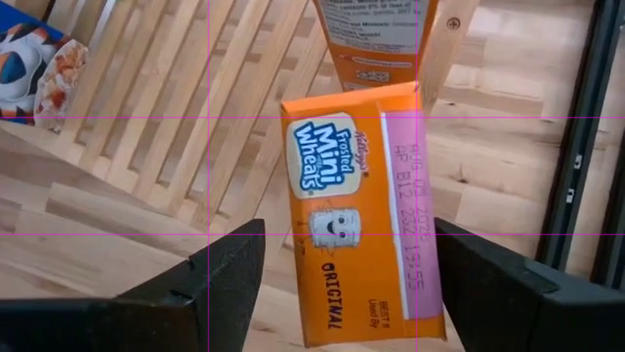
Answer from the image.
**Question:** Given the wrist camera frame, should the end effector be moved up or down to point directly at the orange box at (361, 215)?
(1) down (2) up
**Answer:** 2

